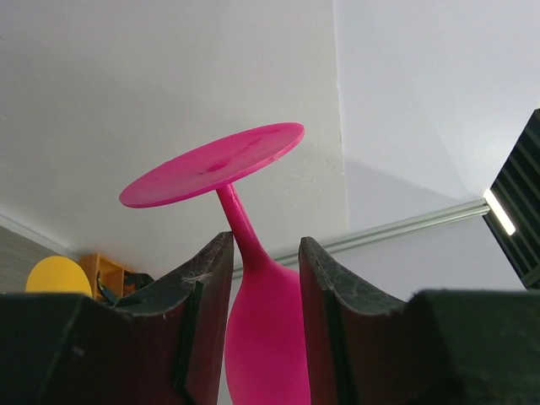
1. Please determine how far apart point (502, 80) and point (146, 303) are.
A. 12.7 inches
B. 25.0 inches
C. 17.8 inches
B
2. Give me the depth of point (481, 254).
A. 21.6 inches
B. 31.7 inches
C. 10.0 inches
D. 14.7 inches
B
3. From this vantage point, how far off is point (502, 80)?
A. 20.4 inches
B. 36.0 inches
A
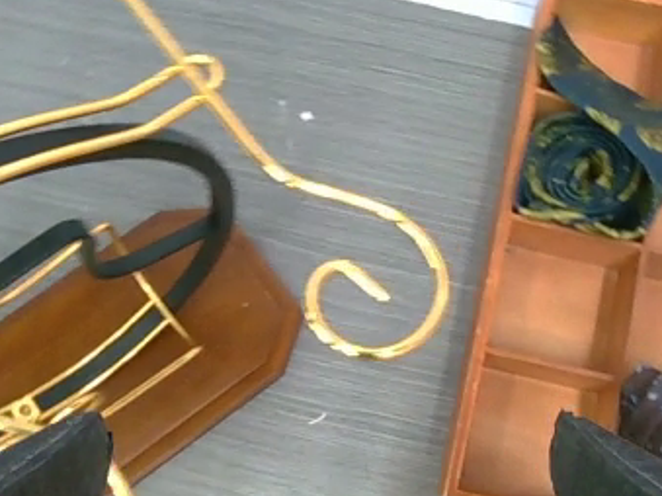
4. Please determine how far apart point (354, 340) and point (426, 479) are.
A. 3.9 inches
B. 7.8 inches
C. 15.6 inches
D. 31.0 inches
A
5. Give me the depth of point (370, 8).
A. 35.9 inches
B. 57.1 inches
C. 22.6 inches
C
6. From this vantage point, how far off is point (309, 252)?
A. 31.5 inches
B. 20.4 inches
B
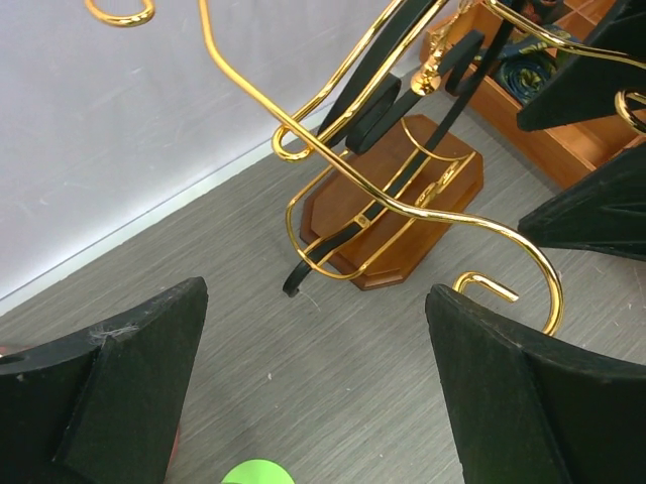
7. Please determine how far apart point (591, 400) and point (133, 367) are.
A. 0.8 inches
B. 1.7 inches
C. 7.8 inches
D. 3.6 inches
D
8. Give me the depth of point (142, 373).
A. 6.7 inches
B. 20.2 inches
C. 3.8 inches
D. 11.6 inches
C
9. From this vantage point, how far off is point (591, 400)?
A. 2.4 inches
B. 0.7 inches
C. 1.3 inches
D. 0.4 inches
A
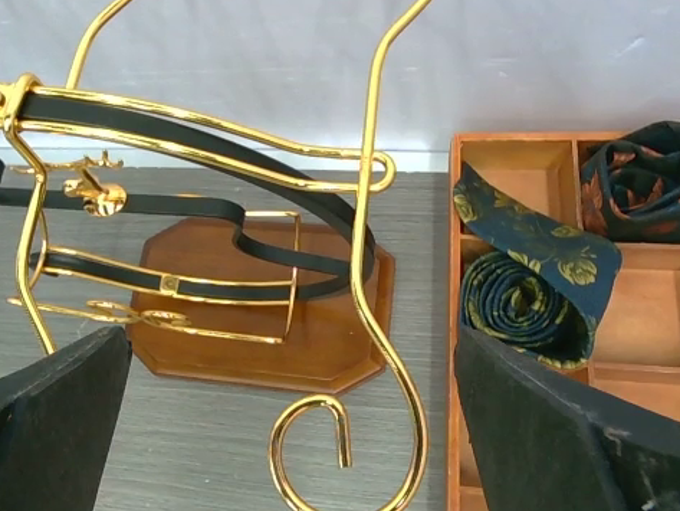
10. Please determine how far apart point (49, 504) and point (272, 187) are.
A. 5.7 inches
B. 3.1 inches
A
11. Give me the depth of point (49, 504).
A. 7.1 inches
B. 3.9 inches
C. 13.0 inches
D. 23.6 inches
B
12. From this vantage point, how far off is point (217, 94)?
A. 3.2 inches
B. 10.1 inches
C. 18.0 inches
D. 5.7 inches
C
